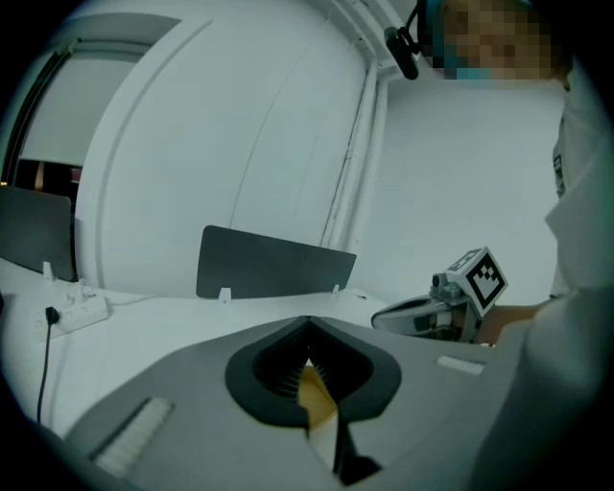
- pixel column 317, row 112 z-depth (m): 0.60
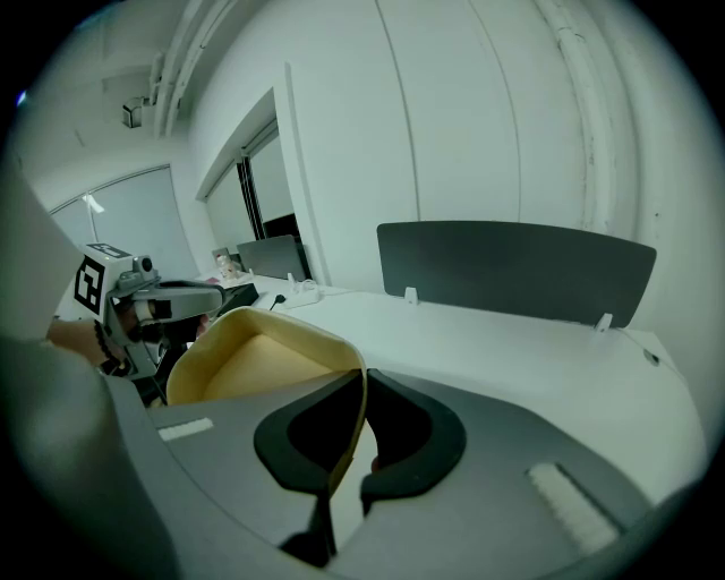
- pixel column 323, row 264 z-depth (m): 0.81
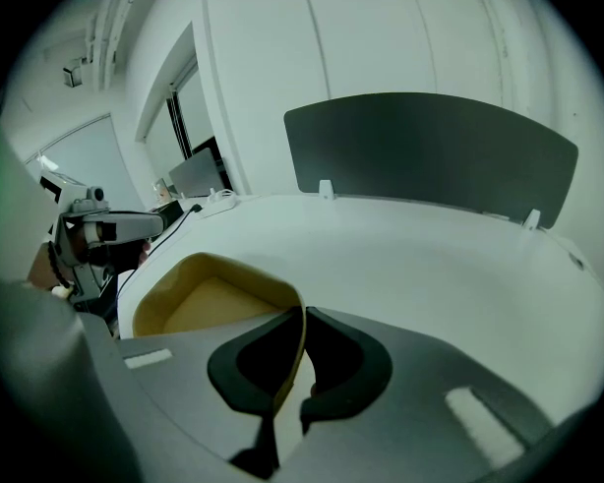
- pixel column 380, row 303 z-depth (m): 0.17
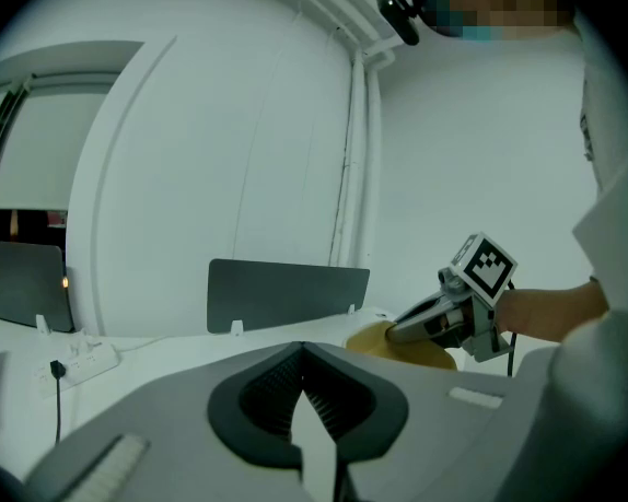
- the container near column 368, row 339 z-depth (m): 0.21
